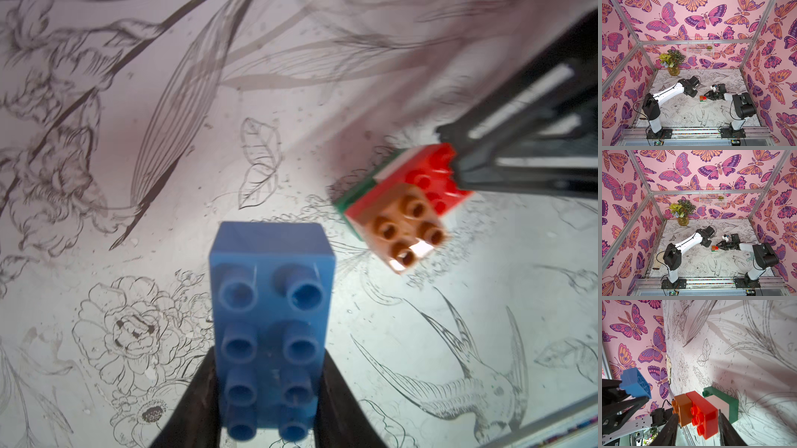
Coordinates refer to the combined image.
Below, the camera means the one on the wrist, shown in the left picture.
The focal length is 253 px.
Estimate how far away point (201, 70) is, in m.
0.189
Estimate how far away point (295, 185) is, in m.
0.201
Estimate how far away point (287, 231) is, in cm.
7.1
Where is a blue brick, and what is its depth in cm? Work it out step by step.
Position in the image: (270, 330)
Opposite edges: (214, 331), (326, 332)
Size in the image = √((326 - 214)² + (332 - 331)²) = 112 px
Real size ≈ 3.0 cm
Distance from the camera = focal length · real size / size in the image = 253 · 3.0 / 112 = 6.8 cm
